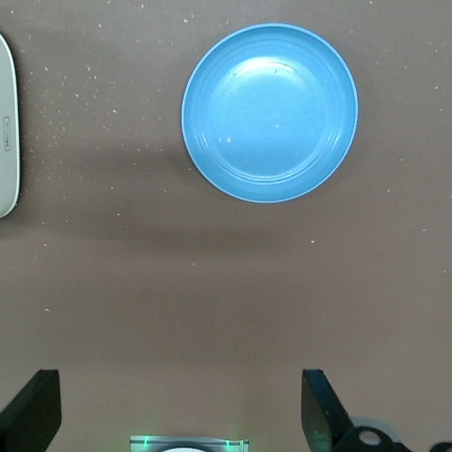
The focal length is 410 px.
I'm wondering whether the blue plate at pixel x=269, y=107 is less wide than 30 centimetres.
yep
